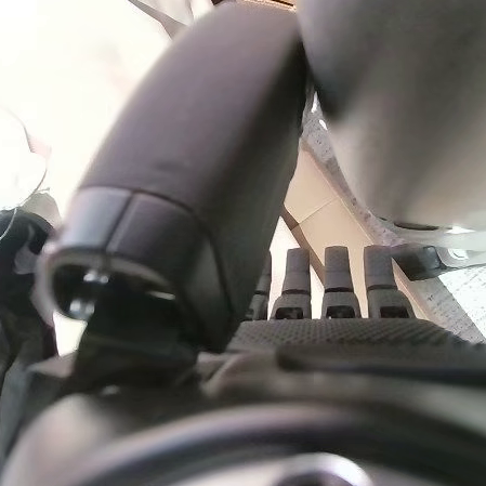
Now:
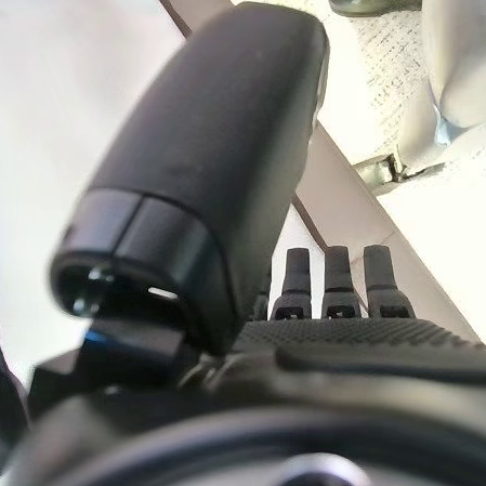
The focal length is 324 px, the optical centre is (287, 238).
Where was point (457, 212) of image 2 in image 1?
out of view
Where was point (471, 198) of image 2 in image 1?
out of view
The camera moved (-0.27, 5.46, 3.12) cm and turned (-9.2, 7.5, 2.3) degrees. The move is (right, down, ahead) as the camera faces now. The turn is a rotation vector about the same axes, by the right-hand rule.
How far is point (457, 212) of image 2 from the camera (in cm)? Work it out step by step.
Match in image 1: out of view, so can't triangulate
Depth by eye ≈ 59.8 cm
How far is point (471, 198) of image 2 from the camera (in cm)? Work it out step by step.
Match in image 1: out of view, so can't triangulate
Depth by eye ≈ 58.9 cm
